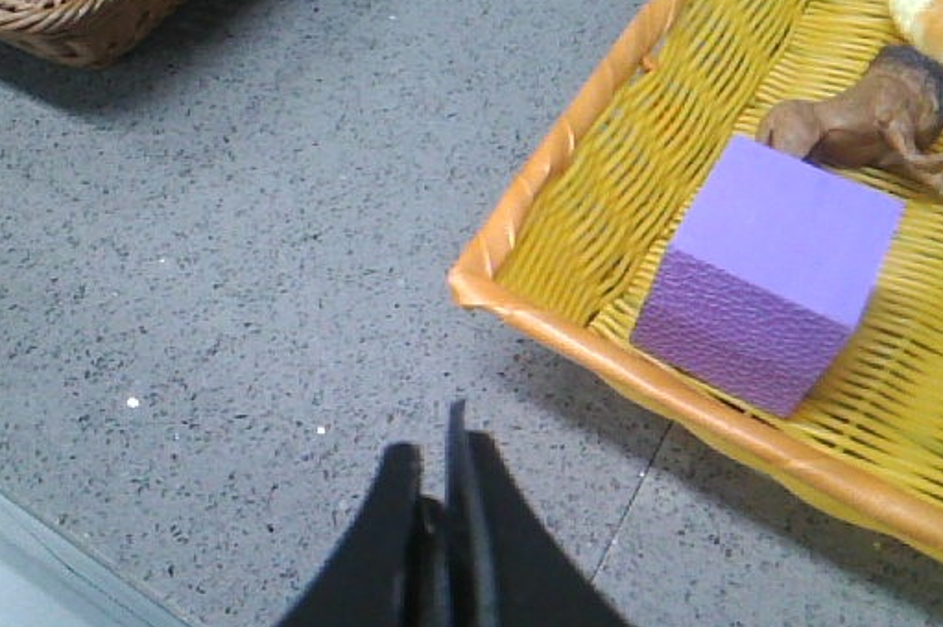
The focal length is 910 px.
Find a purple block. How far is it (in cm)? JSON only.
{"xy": [764, 283], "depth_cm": 28.1}
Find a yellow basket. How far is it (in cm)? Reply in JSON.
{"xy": [903, 443], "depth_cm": 31.6}
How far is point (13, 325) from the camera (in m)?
0.369
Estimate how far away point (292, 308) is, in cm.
37.0
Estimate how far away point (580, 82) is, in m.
0.445
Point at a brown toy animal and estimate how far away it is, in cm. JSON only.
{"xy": [892, 115], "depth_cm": 37.3}
